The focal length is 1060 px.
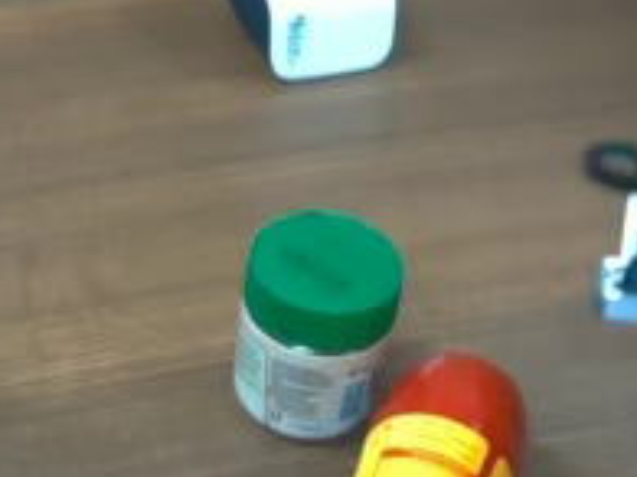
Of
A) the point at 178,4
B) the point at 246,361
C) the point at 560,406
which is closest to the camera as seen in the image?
the point at 246,361

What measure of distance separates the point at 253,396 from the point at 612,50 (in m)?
0.436

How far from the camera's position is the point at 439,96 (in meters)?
0.723

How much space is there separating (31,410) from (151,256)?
12.2cm

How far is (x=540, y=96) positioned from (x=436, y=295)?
221 millimetres

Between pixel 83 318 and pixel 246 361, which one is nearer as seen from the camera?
pixel 246 361

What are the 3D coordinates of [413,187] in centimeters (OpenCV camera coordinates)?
(5.2, -2.9, 64.3)

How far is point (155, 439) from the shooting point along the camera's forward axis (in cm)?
47.3

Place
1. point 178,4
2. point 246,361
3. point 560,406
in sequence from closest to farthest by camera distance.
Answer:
point 246,361
point 560,406
point 178,4

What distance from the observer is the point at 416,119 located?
2.294 ft

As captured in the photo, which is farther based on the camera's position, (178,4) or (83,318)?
(178,4)

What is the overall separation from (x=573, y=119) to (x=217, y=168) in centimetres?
23.7

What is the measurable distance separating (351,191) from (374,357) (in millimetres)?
191

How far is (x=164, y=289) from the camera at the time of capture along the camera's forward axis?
0.550 metres

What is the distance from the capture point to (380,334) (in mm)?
453

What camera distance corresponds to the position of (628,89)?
29.64 inches

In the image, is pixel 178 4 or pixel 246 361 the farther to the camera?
pixel 178 4

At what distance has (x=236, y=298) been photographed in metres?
0.550

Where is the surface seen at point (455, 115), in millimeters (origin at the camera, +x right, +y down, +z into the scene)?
(84, -78, 707)

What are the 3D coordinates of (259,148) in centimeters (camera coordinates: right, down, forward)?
(-3.8, -5.5, 65.6)

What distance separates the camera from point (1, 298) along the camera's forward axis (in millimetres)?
529

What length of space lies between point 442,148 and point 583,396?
0.204m

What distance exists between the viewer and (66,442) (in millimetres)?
464
